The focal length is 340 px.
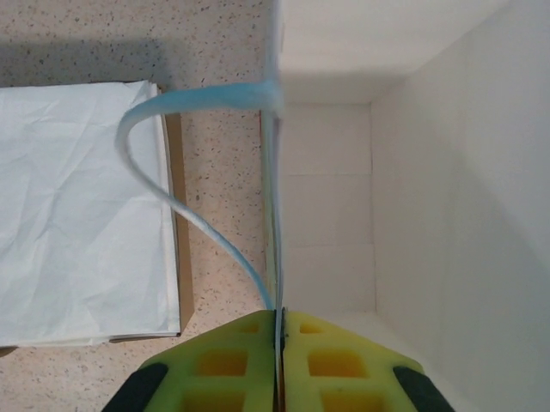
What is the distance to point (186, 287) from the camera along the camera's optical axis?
0.299 meters

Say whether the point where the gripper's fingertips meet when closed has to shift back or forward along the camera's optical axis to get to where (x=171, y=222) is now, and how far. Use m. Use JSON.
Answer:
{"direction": "forward", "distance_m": 0.177}

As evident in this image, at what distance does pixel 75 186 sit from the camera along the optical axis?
26.3cm

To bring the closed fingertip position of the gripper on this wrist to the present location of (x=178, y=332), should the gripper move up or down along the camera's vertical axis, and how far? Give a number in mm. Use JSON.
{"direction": "down", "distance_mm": 70}

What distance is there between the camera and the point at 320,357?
0.069 metres

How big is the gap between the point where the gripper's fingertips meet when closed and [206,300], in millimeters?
253

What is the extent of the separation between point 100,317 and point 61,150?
0.448 ft

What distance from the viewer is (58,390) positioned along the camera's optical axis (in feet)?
1.067

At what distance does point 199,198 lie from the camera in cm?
32.6

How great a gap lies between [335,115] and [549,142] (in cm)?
20.5

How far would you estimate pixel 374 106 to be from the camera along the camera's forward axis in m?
0.314

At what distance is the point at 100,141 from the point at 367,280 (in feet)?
0.894

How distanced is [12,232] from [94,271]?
7.1 centimetres

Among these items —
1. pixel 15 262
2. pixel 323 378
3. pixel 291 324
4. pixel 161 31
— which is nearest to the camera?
pixel 323 378

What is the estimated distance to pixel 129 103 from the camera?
26.1 cm

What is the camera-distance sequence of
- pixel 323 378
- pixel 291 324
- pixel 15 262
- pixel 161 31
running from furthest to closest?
pixel 161 31 → pixel 15 262 → pixel 291 324 → pixel 323 378

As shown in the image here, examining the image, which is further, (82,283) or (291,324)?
(82,283)

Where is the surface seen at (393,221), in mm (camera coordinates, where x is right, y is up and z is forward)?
(98, -13, 278)

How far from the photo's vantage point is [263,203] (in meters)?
0.325

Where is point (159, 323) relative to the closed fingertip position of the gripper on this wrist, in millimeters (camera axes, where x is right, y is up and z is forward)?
(-95, -61, 177)

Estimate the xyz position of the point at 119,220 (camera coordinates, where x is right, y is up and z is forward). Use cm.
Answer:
(-12.4, -1.2, 26.6)

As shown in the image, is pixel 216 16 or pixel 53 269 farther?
pixel 216 16

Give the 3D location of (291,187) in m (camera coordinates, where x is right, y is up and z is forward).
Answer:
(0.016, 0.018, 0.329)

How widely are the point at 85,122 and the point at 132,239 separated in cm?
9.9

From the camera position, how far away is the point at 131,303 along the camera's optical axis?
0.880 feet

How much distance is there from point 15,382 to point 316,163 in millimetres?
364

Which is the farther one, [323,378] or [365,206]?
[365,206]
